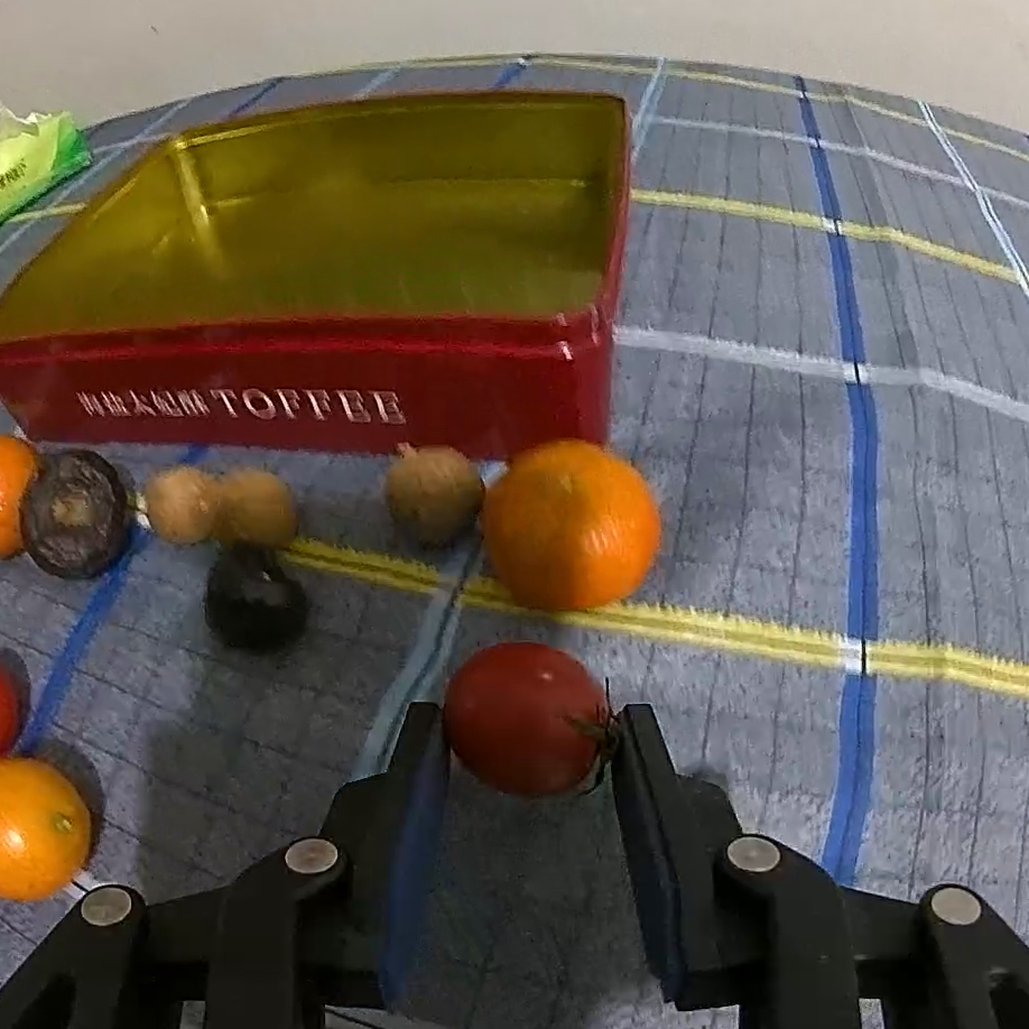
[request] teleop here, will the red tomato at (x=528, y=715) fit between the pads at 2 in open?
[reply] Yes
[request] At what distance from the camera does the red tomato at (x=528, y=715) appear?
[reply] 10.9 cm
